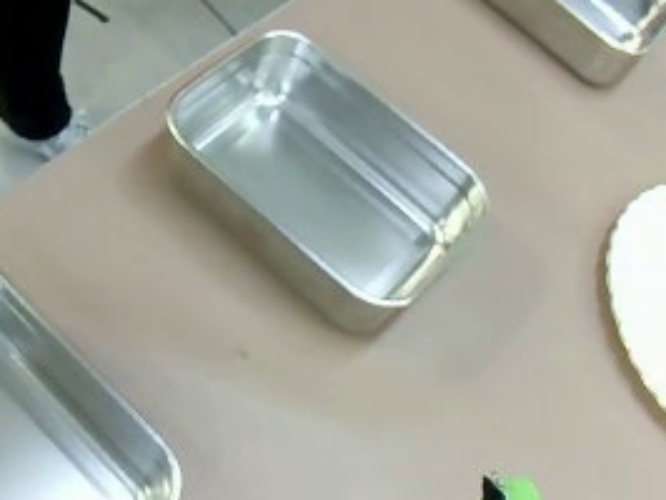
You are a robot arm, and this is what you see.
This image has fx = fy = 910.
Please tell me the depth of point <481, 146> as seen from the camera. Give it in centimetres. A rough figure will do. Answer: 65
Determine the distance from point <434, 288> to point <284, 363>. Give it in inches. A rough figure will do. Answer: 5
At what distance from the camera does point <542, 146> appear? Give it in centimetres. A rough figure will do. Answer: 67
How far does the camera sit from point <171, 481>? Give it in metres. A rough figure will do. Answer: 0.41
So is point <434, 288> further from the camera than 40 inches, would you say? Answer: No
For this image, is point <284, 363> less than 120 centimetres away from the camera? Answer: Yes
